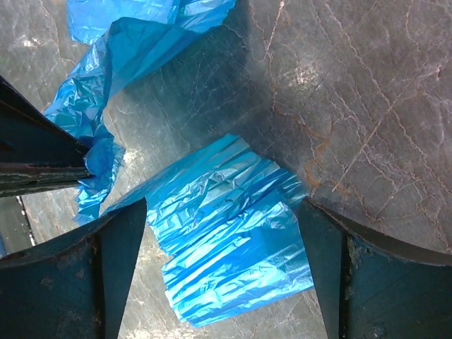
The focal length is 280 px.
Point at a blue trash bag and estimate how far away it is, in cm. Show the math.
Position in the image: (222, 204)
Opposite edges: (178, 161), (272, 301)
Size in the image = sqrt((272 - 178)^2 + (301 - 161)^2) = 169 px
Real size ≈ 11.3 cm
Distance from the camera = focal length * real size / size in the image = 280 * 11.3 / 169 = 18.7 cm
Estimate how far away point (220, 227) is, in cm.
18.2
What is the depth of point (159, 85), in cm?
20.6
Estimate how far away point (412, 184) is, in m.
0.15
